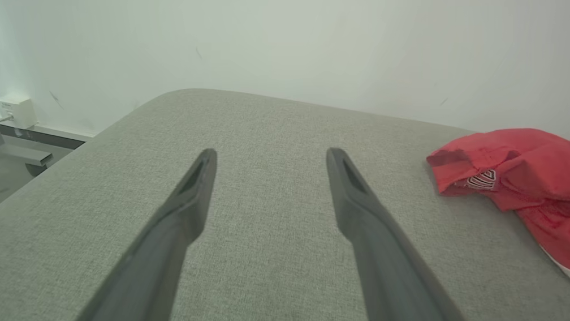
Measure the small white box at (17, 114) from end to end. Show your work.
Real size ≈ 10.6 cm
Edge pixels: (12, 94), (21, 128)
Size in pixels = √((21 - 12)² + (128 - 94)²) = 35 px
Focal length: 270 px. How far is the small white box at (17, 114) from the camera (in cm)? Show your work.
Distance = focal length · real size / size in pixels = 270 · 10.6 / 35 = 81.8 cm
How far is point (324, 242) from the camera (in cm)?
23.0
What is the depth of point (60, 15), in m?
0.667
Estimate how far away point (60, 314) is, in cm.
17.9
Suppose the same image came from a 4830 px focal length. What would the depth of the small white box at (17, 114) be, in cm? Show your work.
Distance = focal length · real size / size in pixels = 4830 · 10.6 / 35 = 1462.8 cm
